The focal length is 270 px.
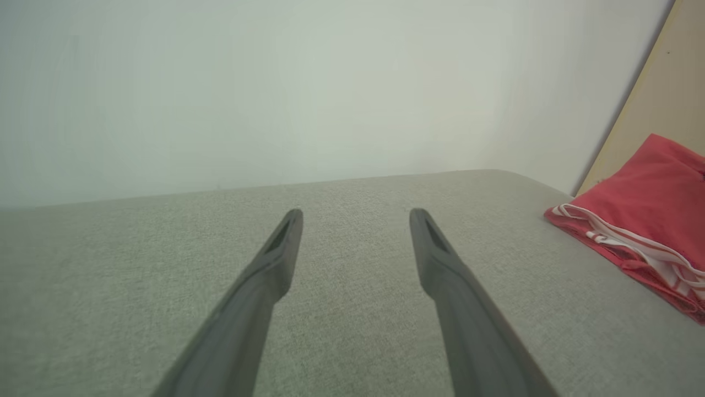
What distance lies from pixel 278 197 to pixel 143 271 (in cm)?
15.9

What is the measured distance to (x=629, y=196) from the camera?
0.29 metres

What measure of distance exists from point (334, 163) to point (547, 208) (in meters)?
0.39

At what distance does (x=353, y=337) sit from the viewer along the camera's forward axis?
163 mm

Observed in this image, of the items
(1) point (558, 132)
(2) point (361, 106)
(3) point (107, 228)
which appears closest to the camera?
(3) point (107, 228)

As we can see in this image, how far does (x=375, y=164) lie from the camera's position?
1.986ft

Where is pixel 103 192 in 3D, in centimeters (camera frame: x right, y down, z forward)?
(-37.9, -2.7, 38.7)

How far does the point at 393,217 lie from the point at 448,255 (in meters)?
0.22

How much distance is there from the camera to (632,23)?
0.77 meters

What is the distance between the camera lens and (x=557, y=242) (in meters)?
0.32

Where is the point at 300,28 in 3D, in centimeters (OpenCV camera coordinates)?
(-8.3, -28.6, 41.2)

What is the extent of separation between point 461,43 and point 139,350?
0.69 meters

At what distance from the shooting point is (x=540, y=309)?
0.698ft

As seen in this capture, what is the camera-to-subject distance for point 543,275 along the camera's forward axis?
252mm

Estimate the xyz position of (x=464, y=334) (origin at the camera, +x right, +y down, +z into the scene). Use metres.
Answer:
(0.027, 0.030, 0.063)

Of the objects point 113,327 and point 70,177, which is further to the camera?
point 70,177

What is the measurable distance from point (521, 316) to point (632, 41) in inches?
47.13

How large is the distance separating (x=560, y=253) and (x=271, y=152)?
455 mm

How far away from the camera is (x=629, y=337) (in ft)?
0.67

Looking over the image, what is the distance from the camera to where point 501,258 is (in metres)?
0.26

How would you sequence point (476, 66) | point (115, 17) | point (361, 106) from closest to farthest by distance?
point (115, 17) → point (361, 106) → point (476, 66)

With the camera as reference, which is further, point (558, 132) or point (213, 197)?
point (558, 132)

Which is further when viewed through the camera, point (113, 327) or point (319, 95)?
point (319, 95)
